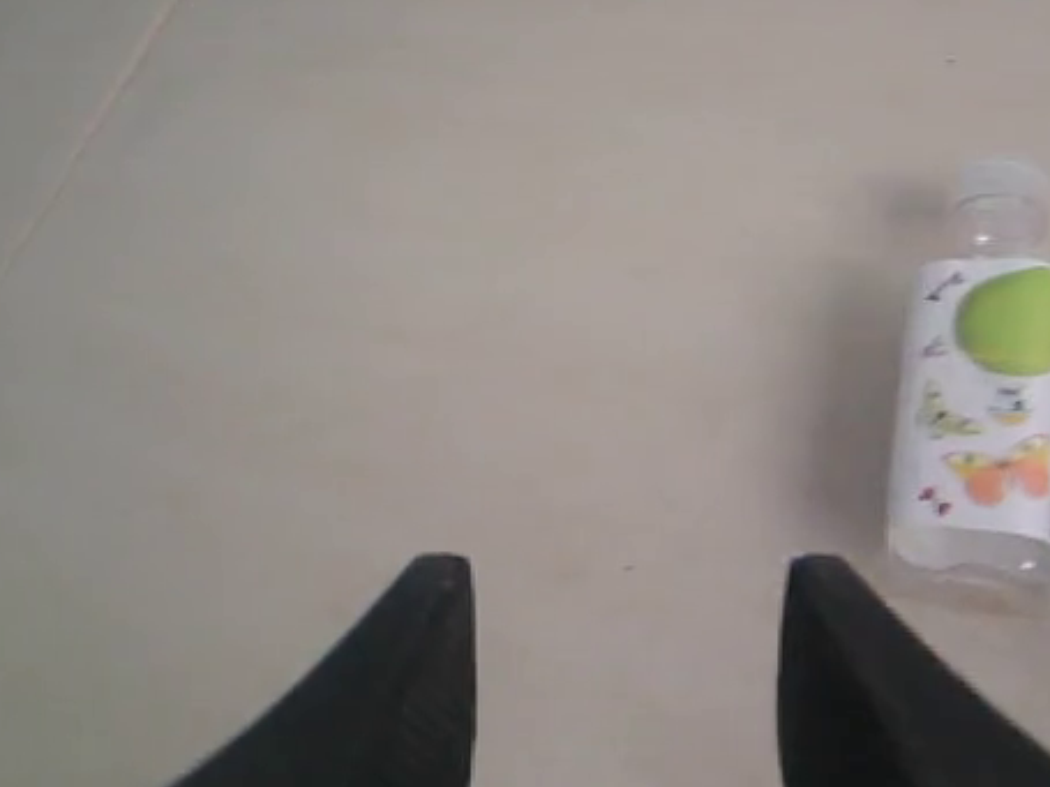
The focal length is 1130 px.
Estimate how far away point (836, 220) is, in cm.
55.6
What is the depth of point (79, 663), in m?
0.626
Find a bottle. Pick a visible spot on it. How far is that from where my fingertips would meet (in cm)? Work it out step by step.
Where the fingertips would meet: pixel (638, 642), depth ≈ 12.0 cm
Bottle: pixel (995, 393), depth ≈ 41.2 cm
Forward = object depth − fingertip depth = 41.2 − 12.0 = 29.2 cm
Right of the fingertips ≈ 13.3 cm
Down from the fingertips ≈ -0.8 cm
Total distance = √(forward² + right² + down²) = √(29.2² + 13.3² + (-0.8)²) = 32.1 cm
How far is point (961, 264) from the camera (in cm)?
44.5
